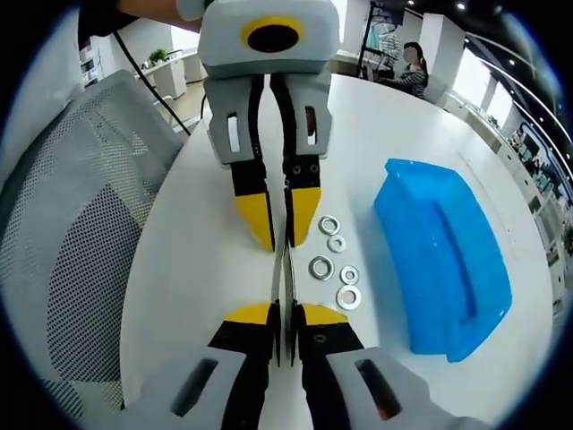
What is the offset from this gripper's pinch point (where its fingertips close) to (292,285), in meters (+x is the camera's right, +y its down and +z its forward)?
(0.000, -0.014, 0.006)

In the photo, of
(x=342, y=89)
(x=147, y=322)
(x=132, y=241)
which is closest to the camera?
(x=147, y=322)

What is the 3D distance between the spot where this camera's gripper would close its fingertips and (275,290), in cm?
1.7

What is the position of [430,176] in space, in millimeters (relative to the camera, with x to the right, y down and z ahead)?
(151, -45, 154)

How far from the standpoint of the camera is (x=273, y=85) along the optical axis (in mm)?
105

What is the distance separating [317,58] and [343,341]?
0.14 metres

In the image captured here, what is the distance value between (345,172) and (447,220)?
0.14 m

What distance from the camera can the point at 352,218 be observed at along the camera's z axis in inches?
6.60

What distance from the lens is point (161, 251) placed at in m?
0.14

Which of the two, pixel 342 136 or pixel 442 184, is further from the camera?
pixel 342 136

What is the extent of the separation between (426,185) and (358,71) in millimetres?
2037

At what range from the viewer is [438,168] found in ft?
0.49

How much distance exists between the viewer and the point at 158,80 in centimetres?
190.7

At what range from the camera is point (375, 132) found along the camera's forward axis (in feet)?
0.90

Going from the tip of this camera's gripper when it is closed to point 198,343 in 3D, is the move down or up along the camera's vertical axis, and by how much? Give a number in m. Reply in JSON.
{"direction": "down", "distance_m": 0.025}

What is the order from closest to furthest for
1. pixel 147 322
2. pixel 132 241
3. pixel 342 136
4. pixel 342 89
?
pixel 147 322, pixel 132 241, pixel 342 136, pixel 342 89

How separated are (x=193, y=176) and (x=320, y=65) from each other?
168mm

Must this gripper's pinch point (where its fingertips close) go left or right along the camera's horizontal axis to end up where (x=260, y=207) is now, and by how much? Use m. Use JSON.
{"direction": "left", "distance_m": 0.022}

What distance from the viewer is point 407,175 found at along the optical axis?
15.1cm

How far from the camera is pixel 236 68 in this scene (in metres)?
0.08

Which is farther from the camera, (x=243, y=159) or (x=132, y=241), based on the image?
(x=132, y=241)

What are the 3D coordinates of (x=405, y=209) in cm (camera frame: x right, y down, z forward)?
(9.1, -0.7, 12.6)

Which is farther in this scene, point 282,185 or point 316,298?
point 282,185

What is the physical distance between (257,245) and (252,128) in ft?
0.29

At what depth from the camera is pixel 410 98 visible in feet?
1.71

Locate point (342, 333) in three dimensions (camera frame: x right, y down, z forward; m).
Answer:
(0.024, 0.051, 0.070)

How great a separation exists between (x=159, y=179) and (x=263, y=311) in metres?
0.22
